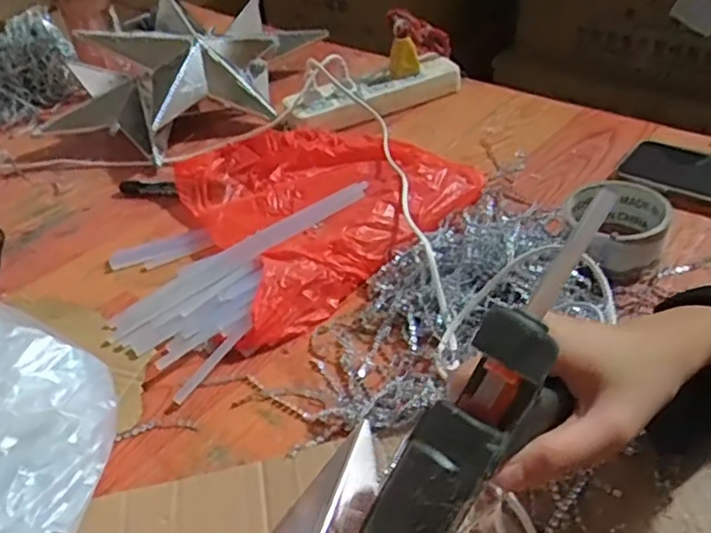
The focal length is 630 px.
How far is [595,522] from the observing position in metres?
0.353

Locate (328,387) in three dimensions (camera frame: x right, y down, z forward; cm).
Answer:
(-2.0, 8.9, 46.5)

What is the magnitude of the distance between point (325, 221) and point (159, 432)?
24.9cm

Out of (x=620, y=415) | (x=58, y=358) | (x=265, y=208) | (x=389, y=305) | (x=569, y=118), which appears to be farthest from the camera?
(x=569, y=118)

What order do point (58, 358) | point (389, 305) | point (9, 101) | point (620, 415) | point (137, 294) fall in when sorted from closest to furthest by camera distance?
point (620, 415), point (58, 358), point (389, 305), point (137, 294), point (9, 101)

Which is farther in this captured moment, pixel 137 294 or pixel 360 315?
pixel 137 294

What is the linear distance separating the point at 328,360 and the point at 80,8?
2.424 feet

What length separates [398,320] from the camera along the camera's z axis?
50.5cm

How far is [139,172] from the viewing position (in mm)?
778

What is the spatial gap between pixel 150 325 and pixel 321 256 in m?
0.155

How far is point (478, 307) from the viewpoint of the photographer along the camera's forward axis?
48.2cm

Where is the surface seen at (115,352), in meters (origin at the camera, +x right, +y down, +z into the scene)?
(-0.194, 0.070, 0.515)

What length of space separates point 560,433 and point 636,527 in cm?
14.4

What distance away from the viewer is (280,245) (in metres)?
0.579

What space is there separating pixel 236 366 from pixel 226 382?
0.016 meters

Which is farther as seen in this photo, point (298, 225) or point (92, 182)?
point (92, 182)

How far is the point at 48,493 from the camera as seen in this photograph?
362mm

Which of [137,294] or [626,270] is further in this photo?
[137,294]

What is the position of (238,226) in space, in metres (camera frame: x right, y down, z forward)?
(-0.114, -0.039, 0.622)

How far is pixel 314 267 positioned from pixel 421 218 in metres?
0.126

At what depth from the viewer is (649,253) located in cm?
51.0

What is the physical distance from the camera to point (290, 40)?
3.283 feet

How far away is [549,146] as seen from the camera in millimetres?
705
